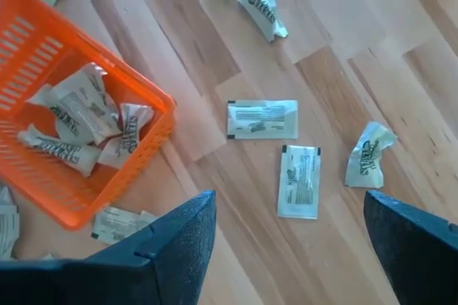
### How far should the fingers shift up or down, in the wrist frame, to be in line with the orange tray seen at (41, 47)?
up by 2.3 inches

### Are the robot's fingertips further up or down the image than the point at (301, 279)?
up

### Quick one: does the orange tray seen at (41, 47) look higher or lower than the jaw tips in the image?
higher

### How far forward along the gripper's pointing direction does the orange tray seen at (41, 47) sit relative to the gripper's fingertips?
6.1 inches

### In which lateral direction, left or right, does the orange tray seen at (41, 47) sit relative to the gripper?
left

